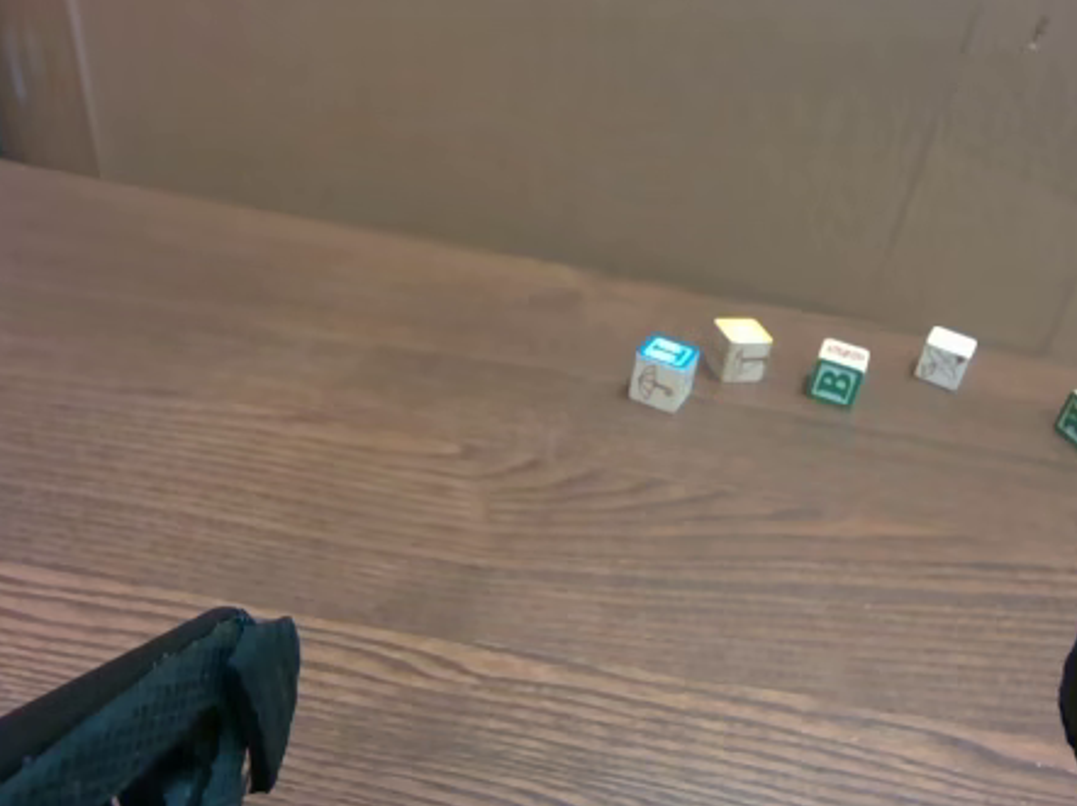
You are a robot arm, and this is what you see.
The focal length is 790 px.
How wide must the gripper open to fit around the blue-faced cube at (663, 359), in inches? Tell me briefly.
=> The real width of the blue-faced cube at (663, 359) is roughly 1.4 in.
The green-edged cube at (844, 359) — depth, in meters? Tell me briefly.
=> The camera sees the green-edged cube at (844, 359) at a depth of 0.495 m.
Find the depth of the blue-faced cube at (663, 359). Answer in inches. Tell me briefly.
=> The distance from the camera to the blue-faced cube at (663, 359) is 17.8 in.
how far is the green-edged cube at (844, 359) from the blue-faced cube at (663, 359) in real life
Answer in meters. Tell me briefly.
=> Going straight from the blue-faced cube at (663, 359) to the green-edged cube at (844, 359) covers 0.121 m.
